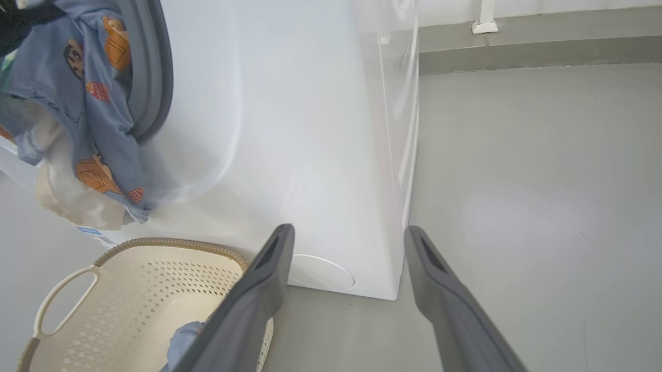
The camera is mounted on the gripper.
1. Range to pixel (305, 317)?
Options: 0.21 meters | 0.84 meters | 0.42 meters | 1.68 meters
0.42 meters
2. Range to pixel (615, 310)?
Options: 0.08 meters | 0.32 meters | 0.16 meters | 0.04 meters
0.32 meters
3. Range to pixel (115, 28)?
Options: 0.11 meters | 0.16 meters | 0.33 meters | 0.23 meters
0.23 meters
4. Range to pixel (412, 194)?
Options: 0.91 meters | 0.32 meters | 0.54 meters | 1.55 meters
0.54 meters
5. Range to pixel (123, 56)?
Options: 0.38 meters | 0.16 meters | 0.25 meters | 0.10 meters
0.25 meters
